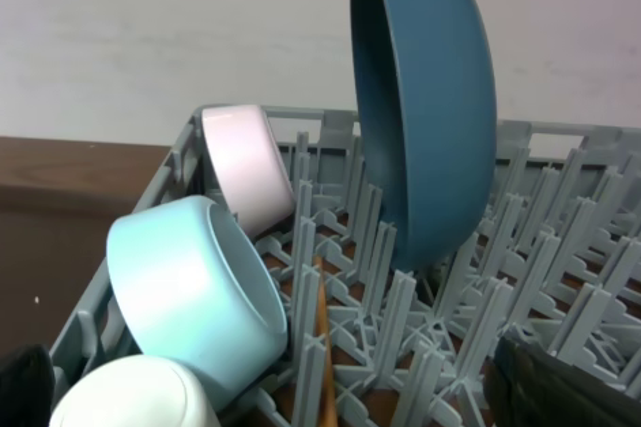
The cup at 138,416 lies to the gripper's left.
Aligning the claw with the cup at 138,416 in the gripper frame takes 4.3 cm left and 5.5 cm down.
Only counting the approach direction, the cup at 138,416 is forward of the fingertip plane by 3.7 cm.
